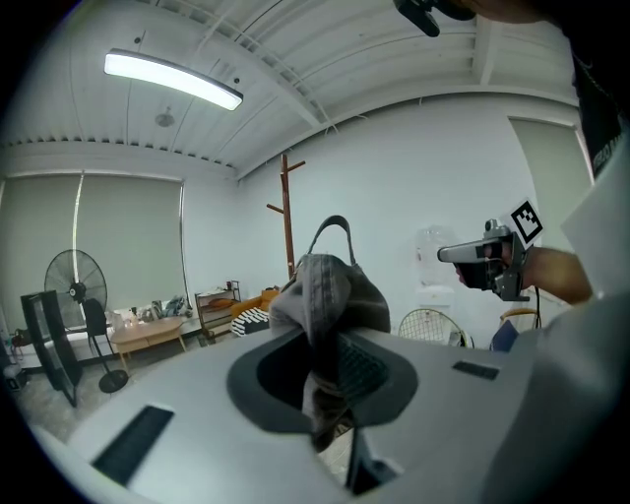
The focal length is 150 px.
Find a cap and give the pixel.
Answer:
(340, 295)

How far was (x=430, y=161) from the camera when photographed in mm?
1081

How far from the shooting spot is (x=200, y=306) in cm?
182.7

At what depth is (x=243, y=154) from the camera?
6.812 ft

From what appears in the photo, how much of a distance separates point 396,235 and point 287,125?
1.937 metres

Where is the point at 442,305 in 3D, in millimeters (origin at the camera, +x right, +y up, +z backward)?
(980, -419, -913)

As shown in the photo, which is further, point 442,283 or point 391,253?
point 391,253

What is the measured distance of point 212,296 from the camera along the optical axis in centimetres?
200.9

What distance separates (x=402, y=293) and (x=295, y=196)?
173.9 cm

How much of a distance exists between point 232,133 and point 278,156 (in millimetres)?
777

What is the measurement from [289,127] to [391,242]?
1.960m

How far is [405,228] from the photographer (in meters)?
1.280

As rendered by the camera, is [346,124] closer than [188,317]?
Yes

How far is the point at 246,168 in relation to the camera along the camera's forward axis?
2.281 meters

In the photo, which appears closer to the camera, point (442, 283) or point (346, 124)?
point (442, 283)

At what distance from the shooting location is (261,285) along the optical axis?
2.412 meters

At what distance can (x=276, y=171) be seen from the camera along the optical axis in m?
2.147

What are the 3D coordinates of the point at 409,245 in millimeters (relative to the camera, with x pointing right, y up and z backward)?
(873, 59, -1269)
